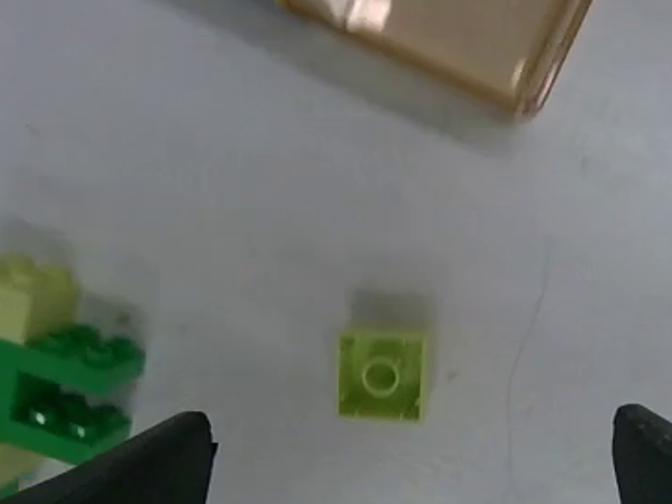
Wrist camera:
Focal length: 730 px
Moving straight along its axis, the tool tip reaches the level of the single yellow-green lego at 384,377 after 3 inches.
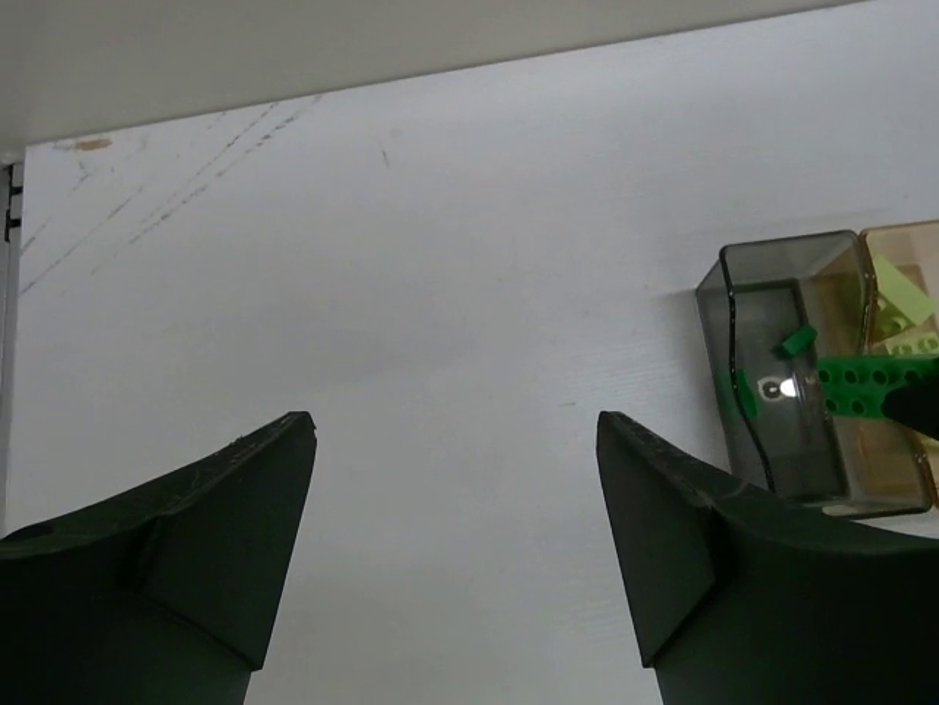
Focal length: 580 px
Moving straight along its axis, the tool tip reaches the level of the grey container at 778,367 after 6 inches.
